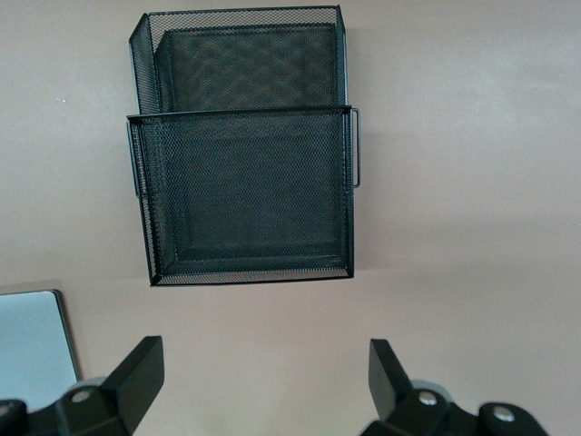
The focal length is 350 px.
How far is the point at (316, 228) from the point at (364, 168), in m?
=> 0.12 meters.
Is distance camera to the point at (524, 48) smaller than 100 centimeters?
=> Yes.
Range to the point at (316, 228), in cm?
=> 52 centimeters.
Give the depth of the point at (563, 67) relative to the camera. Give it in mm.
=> 518 millimeters.
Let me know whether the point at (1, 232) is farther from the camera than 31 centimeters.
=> Yes.
